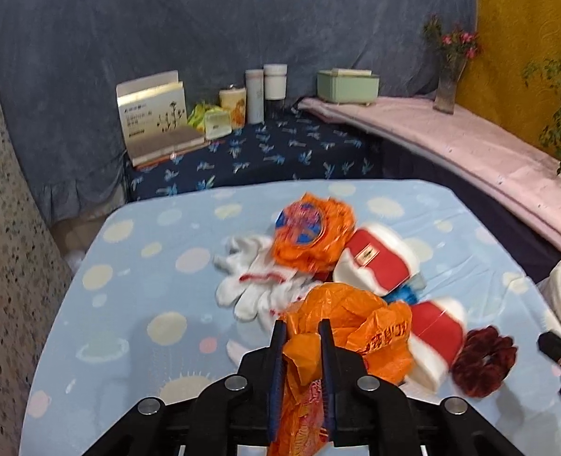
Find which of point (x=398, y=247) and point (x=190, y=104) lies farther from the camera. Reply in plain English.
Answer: I'd go with point (x=190, y=104).
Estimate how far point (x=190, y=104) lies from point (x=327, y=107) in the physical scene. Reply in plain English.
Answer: Estimated: 45cm.
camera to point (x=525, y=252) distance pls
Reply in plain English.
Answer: Estimated at 53cm.
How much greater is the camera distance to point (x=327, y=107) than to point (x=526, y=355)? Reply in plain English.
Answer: The gap is 69cm.
